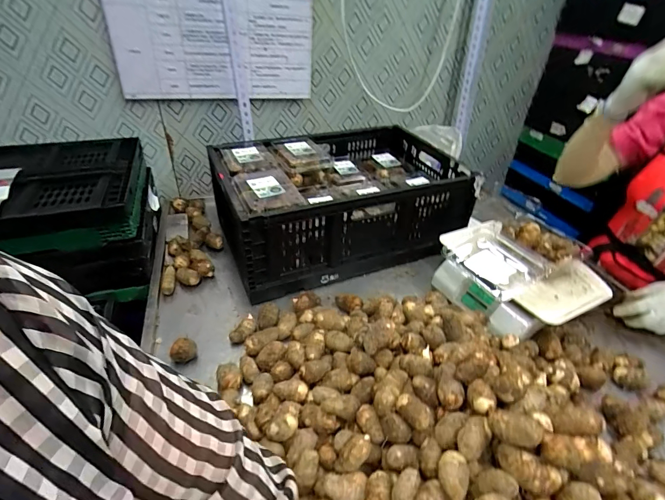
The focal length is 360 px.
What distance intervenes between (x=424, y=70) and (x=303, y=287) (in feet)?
2.43

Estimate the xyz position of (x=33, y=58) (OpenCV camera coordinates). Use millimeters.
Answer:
(-701, -447, 846)

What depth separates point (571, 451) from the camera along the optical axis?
388 mm

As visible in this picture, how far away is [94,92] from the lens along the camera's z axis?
0.93 meters

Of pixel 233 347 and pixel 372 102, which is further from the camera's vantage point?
pixel 372 102

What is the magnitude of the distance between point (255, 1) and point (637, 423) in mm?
1193

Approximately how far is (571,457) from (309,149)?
2.632 feet

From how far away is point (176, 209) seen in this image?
3.512 feet

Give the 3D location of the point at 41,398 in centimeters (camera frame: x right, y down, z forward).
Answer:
(-14.5, 7.4, 18.0)

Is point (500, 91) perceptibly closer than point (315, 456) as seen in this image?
No

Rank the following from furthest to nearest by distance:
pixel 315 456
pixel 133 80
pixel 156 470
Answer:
1. pixel 133 80
2. pixel 315 456
3. pixel 156 470

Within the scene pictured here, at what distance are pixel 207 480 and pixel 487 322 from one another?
612 mm

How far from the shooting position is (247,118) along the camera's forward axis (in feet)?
3.45

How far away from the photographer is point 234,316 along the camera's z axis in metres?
0.79

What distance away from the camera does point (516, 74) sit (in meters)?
1.14

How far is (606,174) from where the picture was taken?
0.83 m

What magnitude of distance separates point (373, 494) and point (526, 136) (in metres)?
1.28

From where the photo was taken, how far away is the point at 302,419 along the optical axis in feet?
1.84

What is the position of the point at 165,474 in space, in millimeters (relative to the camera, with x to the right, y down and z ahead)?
(-113, 152, 244)

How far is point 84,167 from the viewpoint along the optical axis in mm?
884

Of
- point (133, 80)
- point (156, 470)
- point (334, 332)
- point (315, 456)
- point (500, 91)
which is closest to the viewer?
point (156, 470)

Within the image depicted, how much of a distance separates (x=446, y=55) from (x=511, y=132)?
1.603 ft

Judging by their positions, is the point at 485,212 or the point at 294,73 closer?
the point at 294,73
